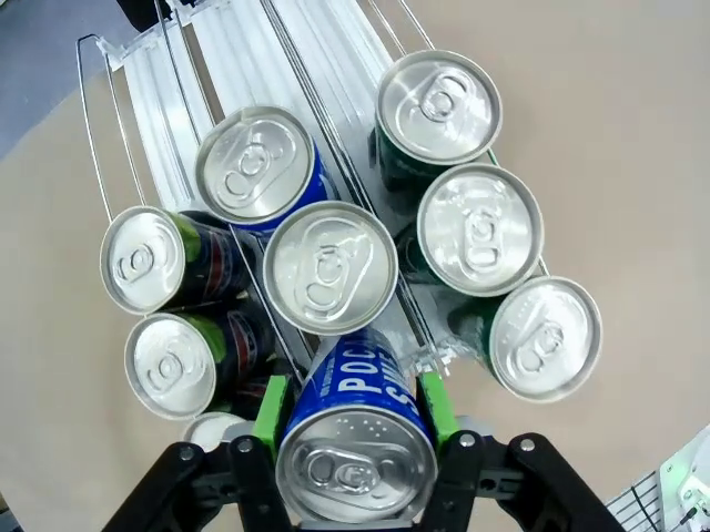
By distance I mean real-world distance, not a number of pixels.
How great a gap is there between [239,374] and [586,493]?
0.571 feet

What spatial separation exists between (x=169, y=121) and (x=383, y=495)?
1.040ft

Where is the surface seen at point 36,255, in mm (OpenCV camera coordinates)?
(-321, -14, 309)

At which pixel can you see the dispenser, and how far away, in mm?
(222, 65), 292 mm

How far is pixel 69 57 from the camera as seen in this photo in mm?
1208

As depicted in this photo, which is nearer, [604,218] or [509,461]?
[509,461]

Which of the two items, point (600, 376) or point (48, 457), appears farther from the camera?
point (48, 457)

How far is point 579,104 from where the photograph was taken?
28.1 centimetres

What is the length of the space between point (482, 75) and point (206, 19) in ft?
0.904

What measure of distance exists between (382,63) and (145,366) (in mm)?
267

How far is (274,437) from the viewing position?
10.9cm

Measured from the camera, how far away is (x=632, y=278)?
0.281 metres

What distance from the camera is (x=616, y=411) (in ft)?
0.930

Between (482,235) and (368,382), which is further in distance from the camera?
(482,235)

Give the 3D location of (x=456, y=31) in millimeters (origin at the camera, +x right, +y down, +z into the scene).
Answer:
(84, -198, 286)

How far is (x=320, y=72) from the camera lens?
28.8 centimetres

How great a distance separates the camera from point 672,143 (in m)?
0.276

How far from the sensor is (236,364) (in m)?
0.198
